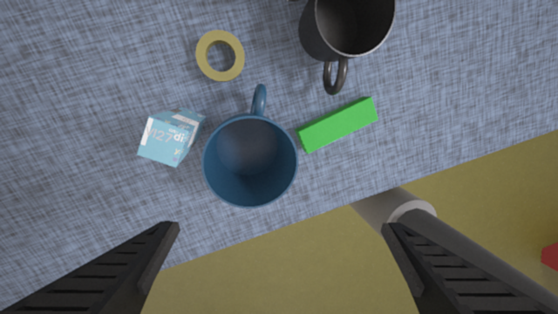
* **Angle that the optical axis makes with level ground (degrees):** 72 deg
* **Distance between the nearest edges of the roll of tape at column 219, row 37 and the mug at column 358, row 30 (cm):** 6.7 centimeters
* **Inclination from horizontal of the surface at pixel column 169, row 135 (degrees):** 0 deg
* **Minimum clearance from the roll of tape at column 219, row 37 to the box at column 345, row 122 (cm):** 9.6 centimeters
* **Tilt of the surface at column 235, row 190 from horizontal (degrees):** 87 deg
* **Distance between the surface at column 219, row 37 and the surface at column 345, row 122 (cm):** 17.5 centimeters
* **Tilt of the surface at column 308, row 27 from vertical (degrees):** 2 deg
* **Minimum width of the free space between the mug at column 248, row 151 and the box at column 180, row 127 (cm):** 1.3 centimeters
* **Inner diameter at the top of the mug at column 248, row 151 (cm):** 8.9 centimeters
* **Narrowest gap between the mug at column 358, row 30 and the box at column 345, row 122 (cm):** 2.9 centimeters
